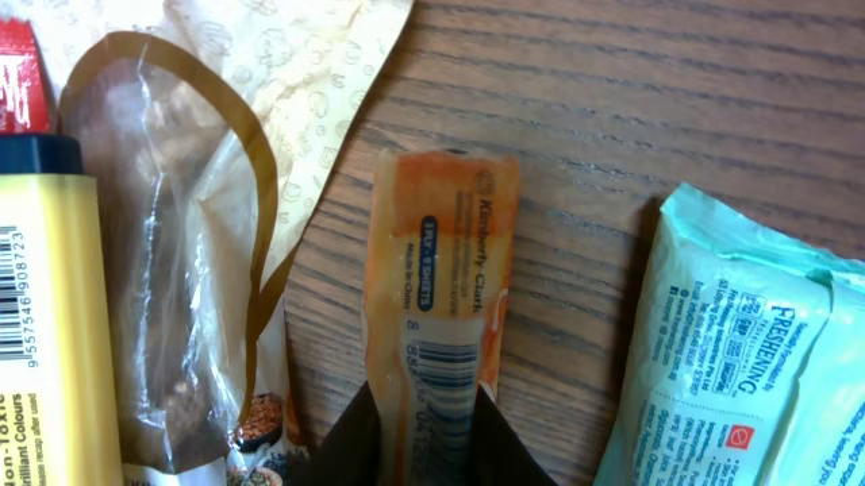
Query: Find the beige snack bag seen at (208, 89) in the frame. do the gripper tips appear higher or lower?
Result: lower
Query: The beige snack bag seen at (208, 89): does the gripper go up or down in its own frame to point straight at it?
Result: up
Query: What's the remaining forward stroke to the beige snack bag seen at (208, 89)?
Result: 2.8 cm
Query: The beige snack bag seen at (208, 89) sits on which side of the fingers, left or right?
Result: left
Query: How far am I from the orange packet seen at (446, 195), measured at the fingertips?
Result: 4.8 cm
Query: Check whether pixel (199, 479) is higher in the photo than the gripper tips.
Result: no
